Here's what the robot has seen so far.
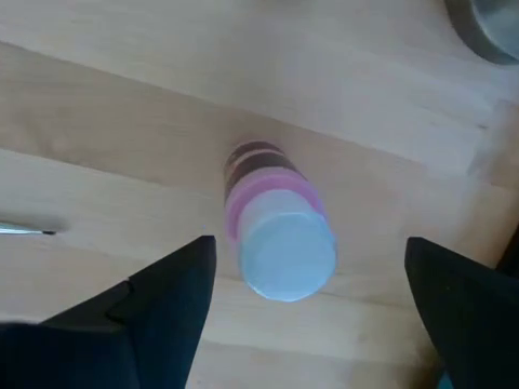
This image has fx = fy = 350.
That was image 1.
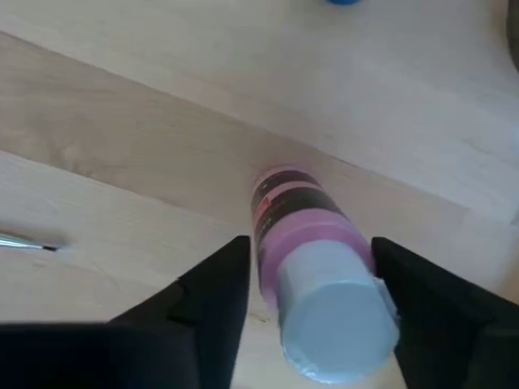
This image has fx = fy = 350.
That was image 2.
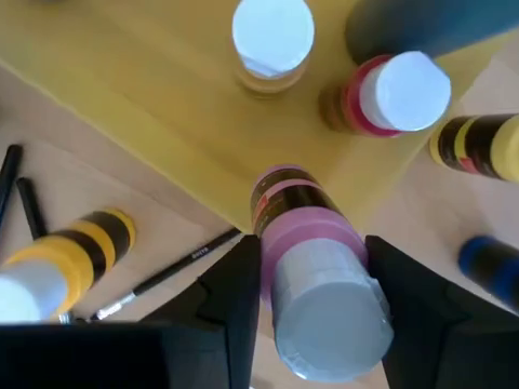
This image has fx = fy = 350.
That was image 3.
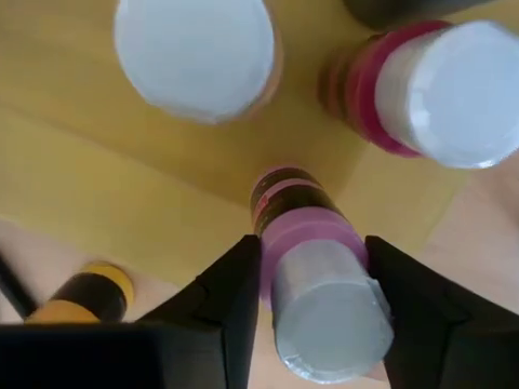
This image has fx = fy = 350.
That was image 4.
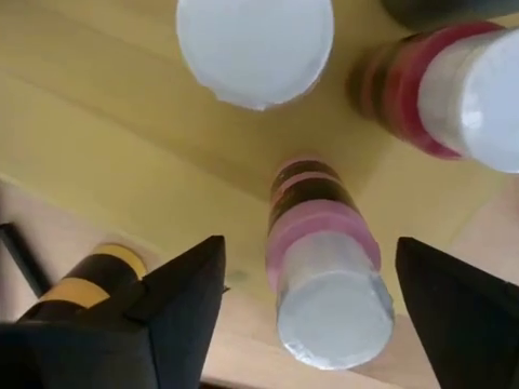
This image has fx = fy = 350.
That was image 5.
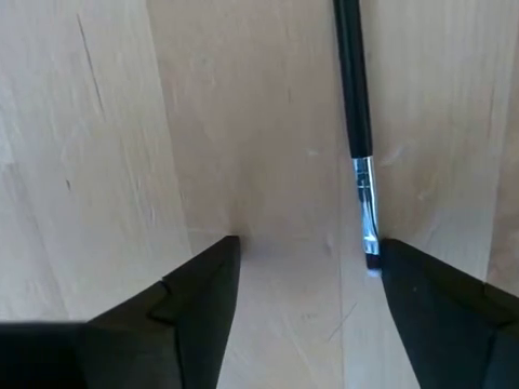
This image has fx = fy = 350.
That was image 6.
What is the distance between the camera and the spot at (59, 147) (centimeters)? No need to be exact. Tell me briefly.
About 10 centimeters from the camera.
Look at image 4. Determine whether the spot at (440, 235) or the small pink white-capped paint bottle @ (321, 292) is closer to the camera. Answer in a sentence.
The small pink white-capped paint bottle @ (321, 292) is nearer.
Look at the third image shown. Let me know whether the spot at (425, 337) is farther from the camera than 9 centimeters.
no
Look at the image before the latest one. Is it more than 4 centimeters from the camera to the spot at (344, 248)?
yes
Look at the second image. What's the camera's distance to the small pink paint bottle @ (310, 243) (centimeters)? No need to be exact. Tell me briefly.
9 centimeters.
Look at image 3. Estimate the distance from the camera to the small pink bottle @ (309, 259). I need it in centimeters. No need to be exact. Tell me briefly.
About 8 centimeters.
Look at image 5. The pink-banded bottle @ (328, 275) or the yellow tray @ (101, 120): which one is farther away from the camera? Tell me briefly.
The yellow tray, by depth.
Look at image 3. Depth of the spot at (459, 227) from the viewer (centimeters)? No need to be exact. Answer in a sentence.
Its depth is about 23 centimeters.
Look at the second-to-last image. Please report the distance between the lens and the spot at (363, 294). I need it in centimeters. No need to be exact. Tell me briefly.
Approximately 7 centimeters.
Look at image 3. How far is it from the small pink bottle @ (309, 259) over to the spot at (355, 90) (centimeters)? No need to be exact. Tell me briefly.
Roughly 8 centimeters.
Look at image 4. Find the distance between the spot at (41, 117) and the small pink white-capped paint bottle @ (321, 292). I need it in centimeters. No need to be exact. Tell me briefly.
Around 16 centimeters, point to point.
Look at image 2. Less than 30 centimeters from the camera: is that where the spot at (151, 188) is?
yes
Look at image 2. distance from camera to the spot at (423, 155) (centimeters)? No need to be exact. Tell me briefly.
Around 17 centimeters.
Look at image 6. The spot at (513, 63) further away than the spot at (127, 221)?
no
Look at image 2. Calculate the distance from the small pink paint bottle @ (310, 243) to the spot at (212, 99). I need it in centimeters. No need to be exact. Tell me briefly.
~9 centimeters
